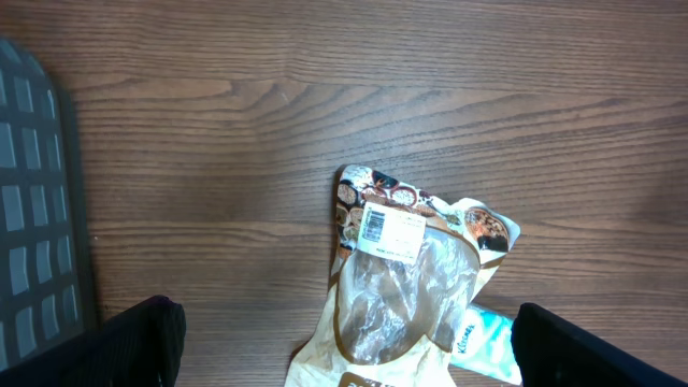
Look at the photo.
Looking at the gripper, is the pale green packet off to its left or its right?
right
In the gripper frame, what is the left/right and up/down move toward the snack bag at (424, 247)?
right by 6.1 cm, then down by 8.4 cm
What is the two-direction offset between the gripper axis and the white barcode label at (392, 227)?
right by 3.6 cm, then down by 6.9 cm
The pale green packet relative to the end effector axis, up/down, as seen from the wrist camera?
down by 18.4 cm
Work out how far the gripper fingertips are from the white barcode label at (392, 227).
17.9 cm
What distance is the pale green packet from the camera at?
30.4 cm
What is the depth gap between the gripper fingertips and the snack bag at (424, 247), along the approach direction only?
15.5 cm
